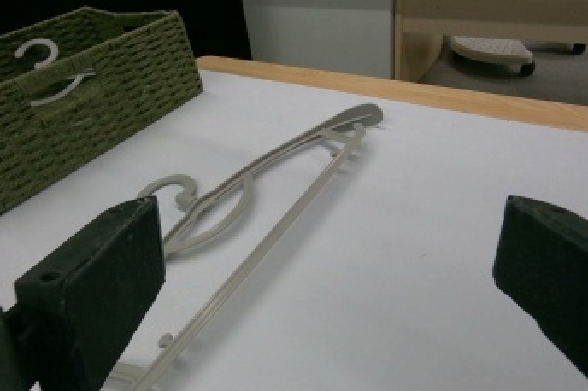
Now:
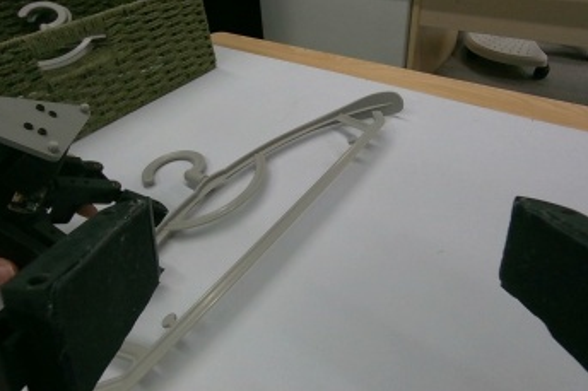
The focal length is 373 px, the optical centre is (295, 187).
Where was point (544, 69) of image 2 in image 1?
[530, 65]
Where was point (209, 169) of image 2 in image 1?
[199, 192]
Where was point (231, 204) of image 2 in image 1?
[221, 223]
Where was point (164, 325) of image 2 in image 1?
[161, 345]
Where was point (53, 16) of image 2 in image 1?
[46, 53]
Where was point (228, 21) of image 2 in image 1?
[216, 41]
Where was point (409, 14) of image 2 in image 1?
[392, 23]
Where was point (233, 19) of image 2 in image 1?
[221, 41]
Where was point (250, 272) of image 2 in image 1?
[242, 288]
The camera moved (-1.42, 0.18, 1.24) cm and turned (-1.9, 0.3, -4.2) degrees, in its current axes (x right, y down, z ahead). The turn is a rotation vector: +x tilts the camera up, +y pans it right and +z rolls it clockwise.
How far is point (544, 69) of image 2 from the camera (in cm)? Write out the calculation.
Match in image 1: (530, 65)
Lens distortion: small
Corrected for the turn = (530, 65) rotated by (1.9, -0.3, 4.2) degrees = (539, 69)
Shift in x = 539 - 544 = -5 px, too small to triangulate
Depth by eye ~ 164.4 cm
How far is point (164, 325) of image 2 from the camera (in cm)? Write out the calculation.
Match in image 1: (161, 345)
Lens distortion: small
Corrected for the turn = (161, 345) rotated by (1.9, -0.3, 4.2) degrees = (150, 321)
Shift in x = 150 - 164 = -14 px
Pixels from centre = 150 - 295 = -145 px
Depth = (focal length * move right - pixels from centre * move ahead) / shift = (373 * (-1.42) - (-145) * 1.24) / (-14) = (-529.66 - (-179.8)) / (-14) = -349.86 / (-14) = 25.0 cm
